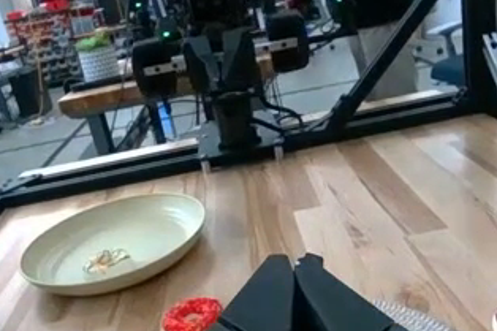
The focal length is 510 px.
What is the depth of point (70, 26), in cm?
383.0
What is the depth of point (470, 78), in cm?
78.0
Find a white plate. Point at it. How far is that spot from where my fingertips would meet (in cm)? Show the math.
Where the fingertips would meet: at (298, 284), depth ~ 11.0 cm
White plate: at (149, 224), depth ~ 62.5 cm
Forward = object depth - fingertip depth = 62.5 - 11.0 = 51.5 cm
Right of the fingertips ~ -13.4 cm
Down from the fingertips ~ 1.6 cm
Total distance = sqrt(forward**2 + right**2 + down**2) = sqrt(51.5**2 + (-13.4)**2 + 1.6**2) = 53.2 cm
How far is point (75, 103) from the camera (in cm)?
169.7
